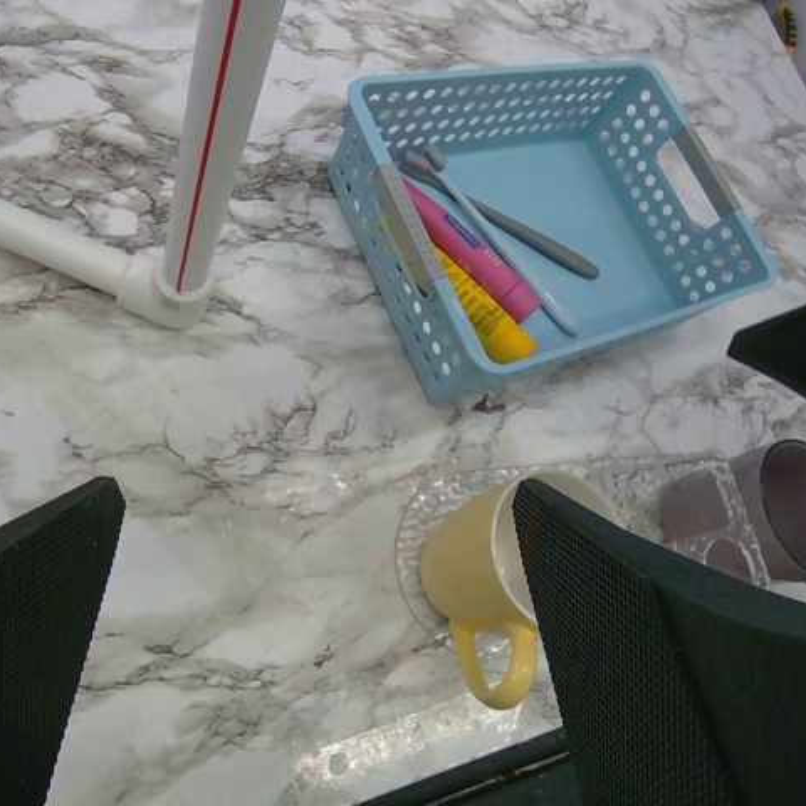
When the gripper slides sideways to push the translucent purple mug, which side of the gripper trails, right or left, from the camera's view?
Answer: left
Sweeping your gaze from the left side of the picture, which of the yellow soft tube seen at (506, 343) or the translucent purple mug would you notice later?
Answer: the translucent purple mug
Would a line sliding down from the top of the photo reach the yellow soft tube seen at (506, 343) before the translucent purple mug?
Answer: yes
